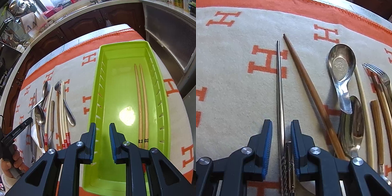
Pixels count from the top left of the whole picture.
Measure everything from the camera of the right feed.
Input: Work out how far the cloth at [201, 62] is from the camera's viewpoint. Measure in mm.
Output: 140 millimetres.
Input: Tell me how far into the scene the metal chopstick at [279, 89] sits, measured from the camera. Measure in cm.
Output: 14.9 centimetres.
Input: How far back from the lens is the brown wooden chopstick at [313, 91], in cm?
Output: 15.4 centimetres.
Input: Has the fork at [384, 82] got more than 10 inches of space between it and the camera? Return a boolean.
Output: False
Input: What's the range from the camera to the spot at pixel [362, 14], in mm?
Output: 320 millimetres.
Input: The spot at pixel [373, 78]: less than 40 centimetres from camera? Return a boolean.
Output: True
